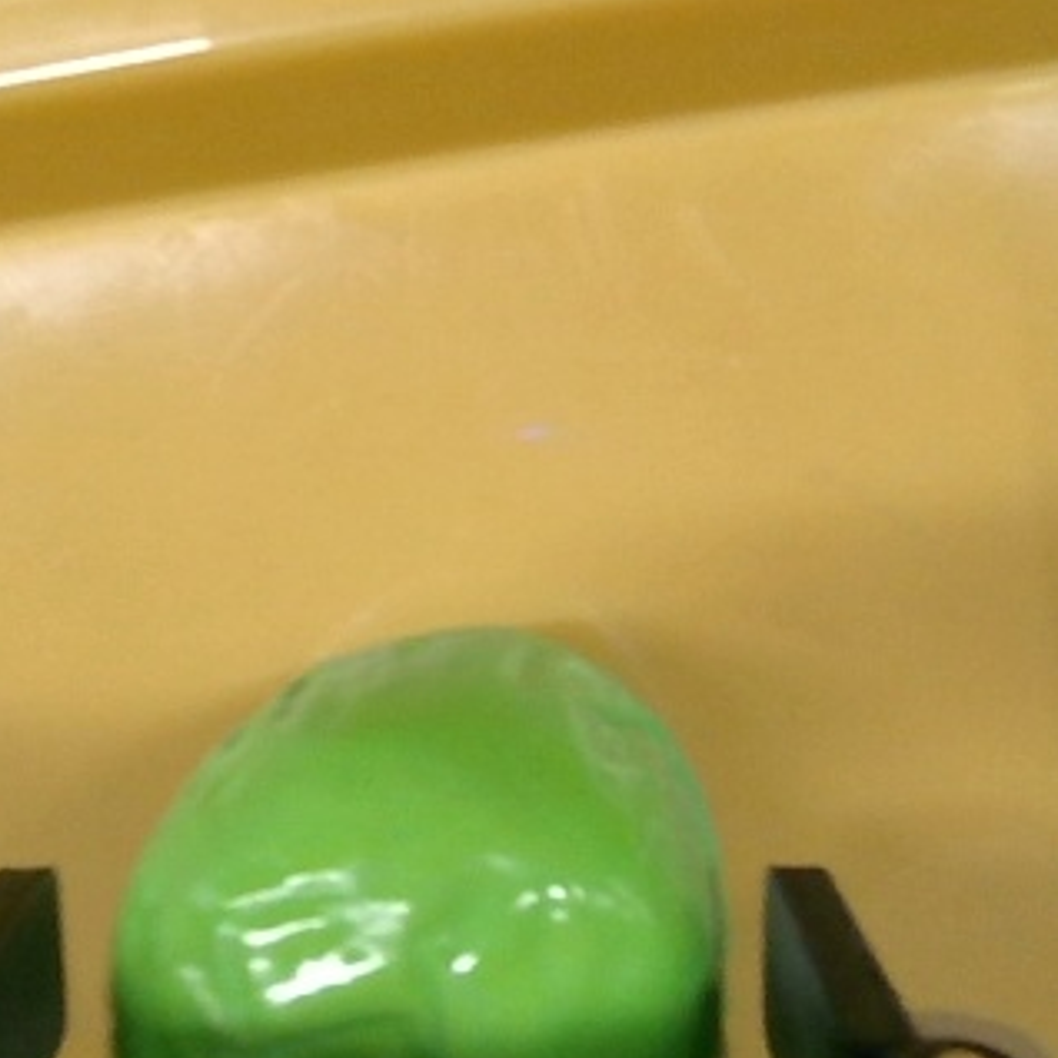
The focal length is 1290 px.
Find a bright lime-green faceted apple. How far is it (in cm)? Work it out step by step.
Position in the image: (420, 973)
Edge pixels: (114, 944), (726, 944)
Span in pixels = 726 − 114 = 612 px
Real span ≈ 6.4 cm
Distance from the camera = focal length × real span / span in pixels = 1290 × 6.4 / 612 = 13.5 cm
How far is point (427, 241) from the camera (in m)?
0.180
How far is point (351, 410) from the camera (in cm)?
18.2
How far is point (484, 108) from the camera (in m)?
0.174
